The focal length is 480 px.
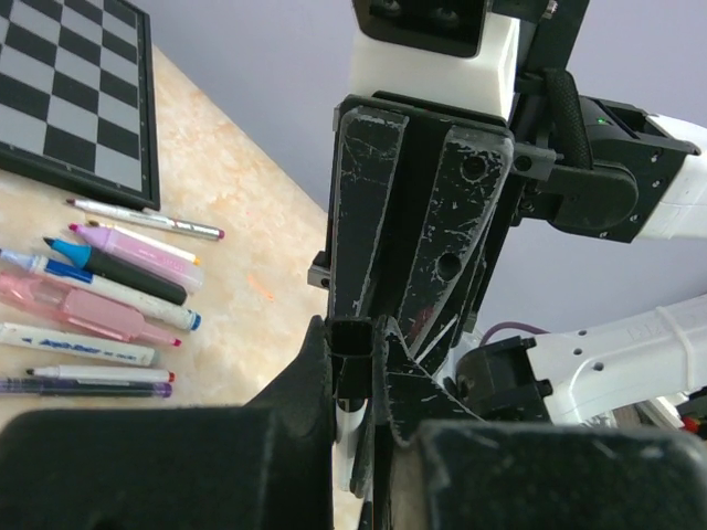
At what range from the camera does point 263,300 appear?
1.468ft

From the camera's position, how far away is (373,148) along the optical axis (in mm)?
158

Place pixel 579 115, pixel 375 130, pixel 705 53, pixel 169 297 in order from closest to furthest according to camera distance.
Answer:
pixel 375 130, pixel 579 115, pixel 169 297, pixel 705 53

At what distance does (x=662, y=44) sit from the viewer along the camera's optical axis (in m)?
0.517

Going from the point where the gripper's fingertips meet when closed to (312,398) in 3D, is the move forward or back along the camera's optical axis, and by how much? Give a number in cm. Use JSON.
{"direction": "back", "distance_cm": 6.4}

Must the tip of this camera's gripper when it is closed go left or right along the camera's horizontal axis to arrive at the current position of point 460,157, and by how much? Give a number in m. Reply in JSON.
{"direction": "right", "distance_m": 0.032}

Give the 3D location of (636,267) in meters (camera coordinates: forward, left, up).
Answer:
(0.646, -0.388, -0.004)

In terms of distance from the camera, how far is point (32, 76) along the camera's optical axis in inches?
14.66

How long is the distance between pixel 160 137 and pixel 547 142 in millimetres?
386

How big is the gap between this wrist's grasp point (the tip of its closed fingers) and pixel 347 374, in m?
0.024

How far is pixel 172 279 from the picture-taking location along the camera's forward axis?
371 millimetres

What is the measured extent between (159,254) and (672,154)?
0.342 meters

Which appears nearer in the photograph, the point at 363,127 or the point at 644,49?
the point at 363,127

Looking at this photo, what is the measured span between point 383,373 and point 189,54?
2.108 ft

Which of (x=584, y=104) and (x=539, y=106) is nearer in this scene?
(x=539, y=106)

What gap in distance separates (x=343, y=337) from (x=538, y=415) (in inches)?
11.21

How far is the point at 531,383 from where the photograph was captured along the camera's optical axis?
0.369 m

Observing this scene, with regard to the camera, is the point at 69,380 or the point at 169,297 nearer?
the point at 69,380

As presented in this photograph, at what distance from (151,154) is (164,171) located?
0.034 meters

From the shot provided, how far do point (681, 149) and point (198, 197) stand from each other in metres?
0.390

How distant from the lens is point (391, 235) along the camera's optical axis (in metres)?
0.167

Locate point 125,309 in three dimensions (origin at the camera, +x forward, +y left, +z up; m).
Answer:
(0.321, 0.154, -0.030)

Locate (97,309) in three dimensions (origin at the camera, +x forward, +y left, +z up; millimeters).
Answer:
(307, 165, -29)

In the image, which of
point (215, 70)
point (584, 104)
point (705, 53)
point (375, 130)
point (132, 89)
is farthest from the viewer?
point (215, 70)

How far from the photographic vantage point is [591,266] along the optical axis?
0.659 meters

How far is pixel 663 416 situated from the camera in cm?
116.0

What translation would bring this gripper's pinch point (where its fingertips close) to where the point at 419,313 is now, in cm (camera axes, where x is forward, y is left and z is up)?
(1.3, -2.1, 0.3)
